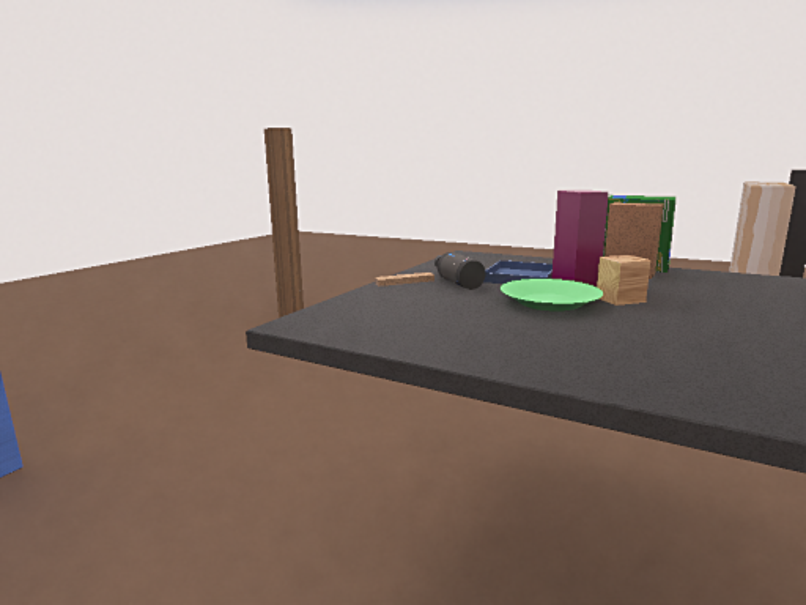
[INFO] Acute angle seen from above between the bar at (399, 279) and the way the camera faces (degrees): 70
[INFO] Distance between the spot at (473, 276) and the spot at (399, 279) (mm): 153
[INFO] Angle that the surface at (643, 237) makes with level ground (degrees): 90
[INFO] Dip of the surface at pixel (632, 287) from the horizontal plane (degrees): 90
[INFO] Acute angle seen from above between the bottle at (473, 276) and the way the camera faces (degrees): 20
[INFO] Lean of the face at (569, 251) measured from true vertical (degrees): 1
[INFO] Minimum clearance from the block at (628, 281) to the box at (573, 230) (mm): 44
